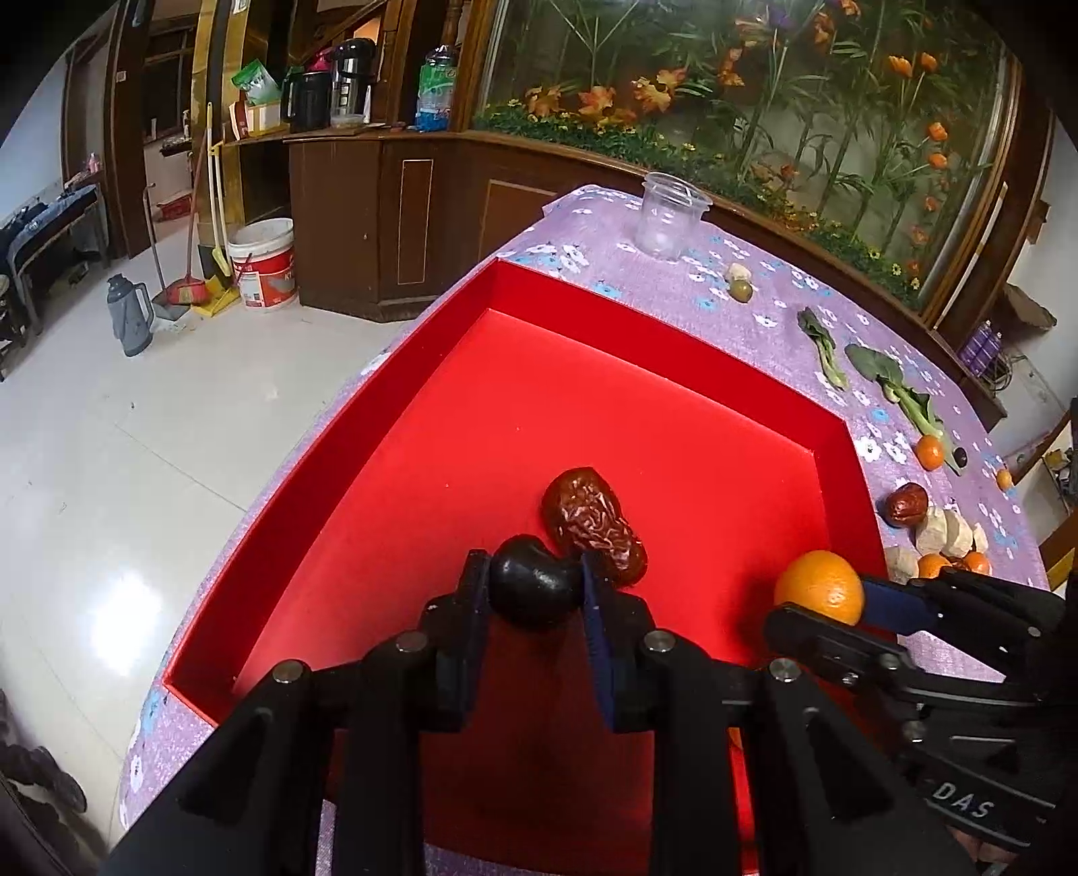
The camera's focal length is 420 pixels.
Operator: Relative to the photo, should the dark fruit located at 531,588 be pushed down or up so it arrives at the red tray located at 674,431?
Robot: up
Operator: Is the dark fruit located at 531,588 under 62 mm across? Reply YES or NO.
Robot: YES
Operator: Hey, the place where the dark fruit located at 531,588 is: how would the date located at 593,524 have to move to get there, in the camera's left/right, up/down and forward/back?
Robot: left: 19 mm, then down: 14 mm, then back: 21 mm
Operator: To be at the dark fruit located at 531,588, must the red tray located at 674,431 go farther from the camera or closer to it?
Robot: closer
